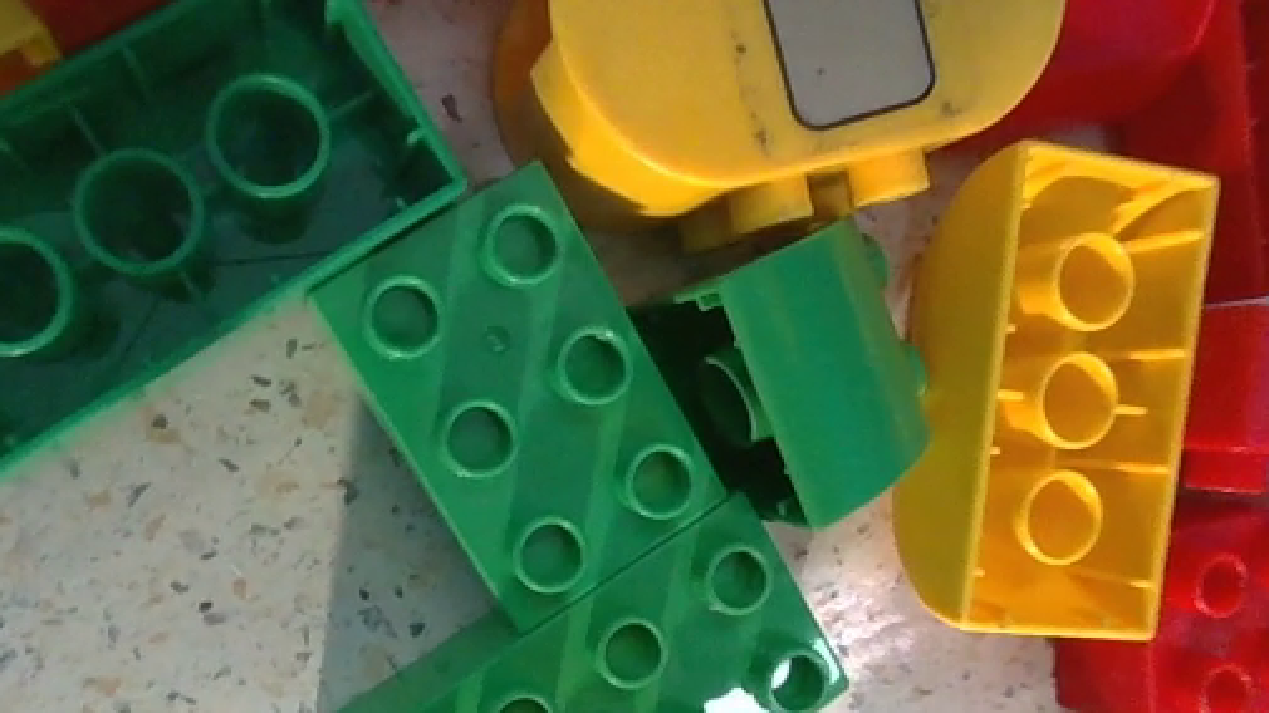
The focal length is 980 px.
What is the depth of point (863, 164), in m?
0.114
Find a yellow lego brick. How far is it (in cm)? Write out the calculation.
Pixel: (1061, 269)
Edge pixels: (1010, 632), (1078, 152)
Span in pixels = √((1078 - 1010)² + (632 - 152)²) = 485 px
Actual span ≈ 6.3 cm
Depth = focal length · actual span / span in pixels = 980 · 6.3 / 485 = 12.7 cm
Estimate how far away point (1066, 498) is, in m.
0.134
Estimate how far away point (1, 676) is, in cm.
12.4
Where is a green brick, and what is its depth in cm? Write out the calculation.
Pixel: (486, 337)
Edge pixels: (422, 226), (621, 569)
Span in pixels = √((621 - 422)² + (569 - 226)²) = 397 px
Actual span ≈ 4.7 cm
Depth = focal length · actual span / span in pixels = 980 · 4.7 / 397 = 11.6 cm
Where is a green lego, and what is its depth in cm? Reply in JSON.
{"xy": [202, 166], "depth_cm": 11.2}
